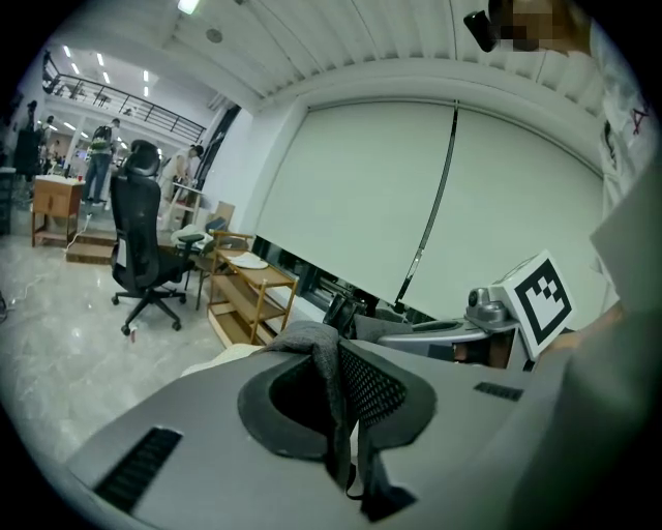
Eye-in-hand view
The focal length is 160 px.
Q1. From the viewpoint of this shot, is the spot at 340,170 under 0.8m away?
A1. no

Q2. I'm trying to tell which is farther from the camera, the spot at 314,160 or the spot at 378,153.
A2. the spot at 314,160

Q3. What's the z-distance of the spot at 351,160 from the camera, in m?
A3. about 1.21m

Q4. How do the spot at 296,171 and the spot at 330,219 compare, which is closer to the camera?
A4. the spot at 330,219

